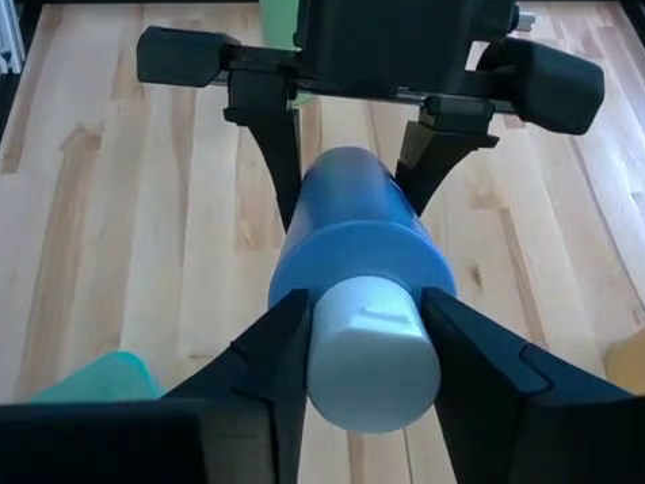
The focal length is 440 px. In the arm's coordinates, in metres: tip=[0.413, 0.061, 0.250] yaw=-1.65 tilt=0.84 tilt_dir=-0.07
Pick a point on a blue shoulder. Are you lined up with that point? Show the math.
Blue shoulder: at (355, 273)
Where the gripper would land, going straight down: (375, 310)
Error right in the picture ≈ -0.005 m
Error up in the picture ≈ 0.009 m
Picture right, in the arm's axes = (cos(yaw), sin(yaw)) = (cos(-1.65), sin(-1.65)) = (-0.079, -0.997)
Picture up, in the arm's axes = (-sin(yaw), cos(yaw)) = (0.997, -0.079)
Move = error right × picture right + error up × picture up = -0.005 × (-0.079, -0.997) + 0.009 × (0.997, -0.079) = (0.009, 0.004) m
Target = tip + move = (0.413, 0.061) + (0.009, 0.004) = (0.422, 0.065) m
Distance to move = √(0.009² + 0.004²) = 0.010 m
Lined up (within 0.02 m)? 0.010 < 0.02, so yes
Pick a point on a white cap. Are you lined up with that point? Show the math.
White cap: at (367, 355)
Where the gripper would land, going straight down: (375, 310)
Error right in the picture ≈ -0.004 m
Error up in the picture ≈ -0.014 m
Picture right, in the arm's axes = (cos(yaw), sin(yaw)) = (cos(-1.65), sin(-1.65)) = (-0.079, -0.997)
Picture up, in the arm's axes = (-sin(yaw), cos(yaw)) = (0.997, -0.079)
Move = error right × picture right + error up × picture up = -0.004 × (-0.079, -0.997) + (-0.014) × (0.997, -0.079) = (-0.014, 0.005) m
Target = tip + move = (0.413, 0.061) + (-0.014, 0.005) = (0.399, 0.066) m
Distance to move = √((-0.014)² + 0.005²) = 0.015 m
Lined up (within 0.02 m)? 0.015 < 0.02, so yes
